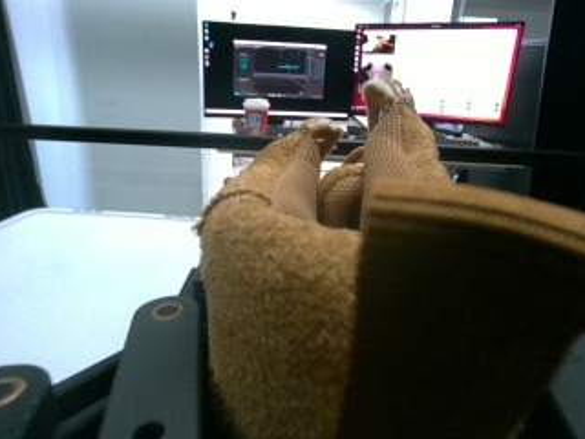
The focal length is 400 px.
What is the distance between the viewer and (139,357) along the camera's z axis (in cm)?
6.7

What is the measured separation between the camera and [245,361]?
0.205 ft

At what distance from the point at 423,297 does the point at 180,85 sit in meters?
1.68

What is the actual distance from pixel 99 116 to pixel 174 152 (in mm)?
327

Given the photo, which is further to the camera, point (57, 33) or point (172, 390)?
point (57, 33)

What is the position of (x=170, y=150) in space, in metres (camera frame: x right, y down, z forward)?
(-0.511, -0.289, 1.669)

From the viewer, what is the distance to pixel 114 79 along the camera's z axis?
155.7 centimetres

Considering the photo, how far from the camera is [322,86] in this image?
1.63 metres

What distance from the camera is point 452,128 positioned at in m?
1.57

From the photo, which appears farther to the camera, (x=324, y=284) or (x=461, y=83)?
(x=461, y=83)

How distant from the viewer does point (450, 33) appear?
1433 mm

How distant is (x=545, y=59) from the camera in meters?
1.12

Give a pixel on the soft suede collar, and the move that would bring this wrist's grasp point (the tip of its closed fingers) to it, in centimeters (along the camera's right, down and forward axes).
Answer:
(415, 302), offset (0.8, 0.5, -6.0)

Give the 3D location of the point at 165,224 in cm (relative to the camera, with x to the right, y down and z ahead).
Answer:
(-13.5, 0.5, 42.3)

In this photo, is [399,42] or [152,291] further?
[399,42]

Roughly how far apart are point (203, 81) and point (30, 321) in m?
1.46

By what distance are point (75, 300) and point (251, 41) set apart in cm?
146.0

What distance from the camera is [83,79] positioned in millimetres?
1555
